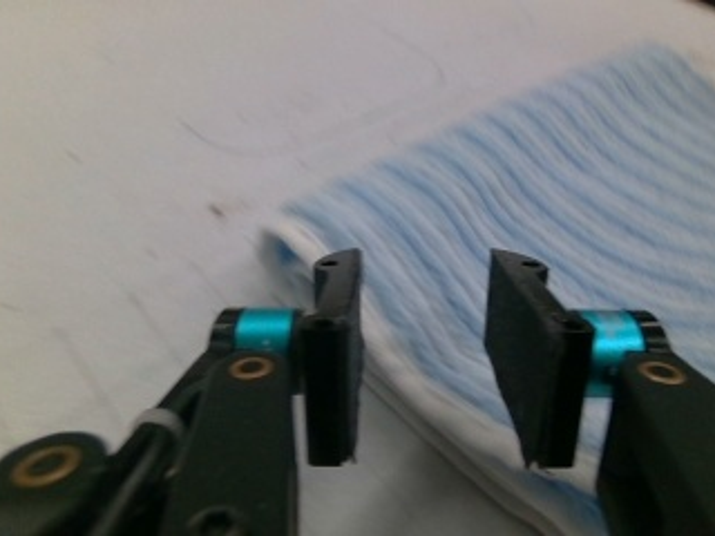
In the depth comparison of point 86,394 and point 456,59, the closer one is point 86,394.
In camera coordinates, point 251,150 has a depth of 19.6 cm.
Point 568,275 has a depth from the camera of 16.8 cm.
Compared with point 43,123, point 235,65 is farther from the lens by 4.9 cm.
From the viewpoint of this photo, point 646,295 is 16.7 cm away.
